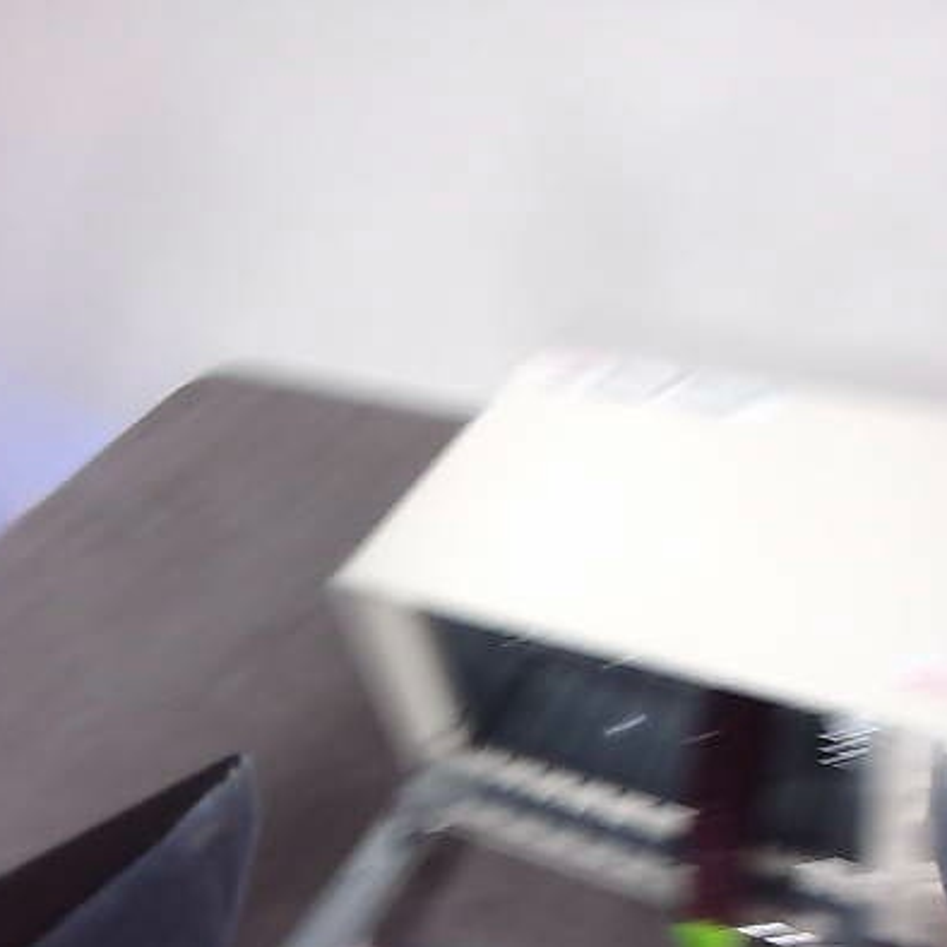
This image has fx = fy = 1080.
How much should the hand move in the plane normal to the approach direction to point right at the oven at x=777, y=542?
Right by 0.086 metres, down by 0.108 metres
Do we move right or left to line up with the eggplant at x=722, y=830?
Right
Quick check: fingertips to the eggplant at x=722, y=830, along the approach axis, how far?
0.347 metres
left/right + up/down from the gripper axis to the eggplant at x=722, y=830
Right by 0.058 metres, down by 0.240 metres
